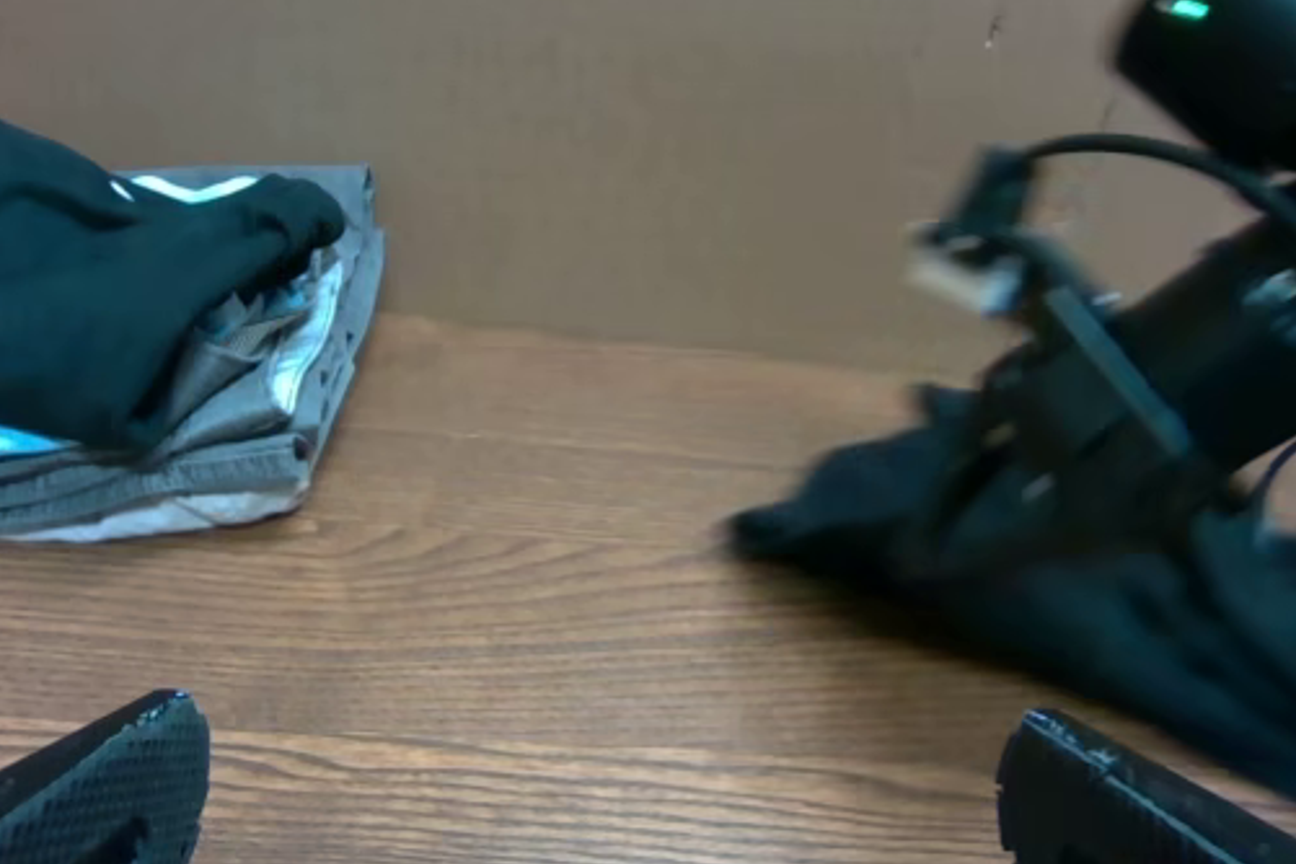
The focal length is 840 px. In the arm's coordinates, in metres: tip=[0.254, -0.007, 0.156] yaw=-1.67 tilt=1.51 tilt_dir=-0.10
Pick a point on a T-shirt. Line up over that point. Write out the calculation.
T-shirt: pixel (1126, 596)
Going straight down, the gripper lands: below the image
Gap right in the image ~ 0.248 m
Gap up in the image ~ 0.221 m
Image right, in the arm's axes = (cos(yaw), sin(yaw)) = (cos(-1.67), sin(-1.67)) = (-0.099, -0.995)
Image up, in the arm's axes = (-sin(yaw), cos(yaw)) = (0.995, -0.099)
Move = gap right * image right + gap up * image up = 0.248 * (-0.099, -0.995) + 0.221 * (0.995, -0.099) = (0.195, -0.269) m
New position = tip + move = (0.254, -0.007) + (0.195, -0.269) = (0.449, -0.276) m
Length of the move = sqrt(0.195**2 + (-0.269)**2) = 0.332 m
Lined up already (within 0.02 m)? 0.332 >= 0.02, so no
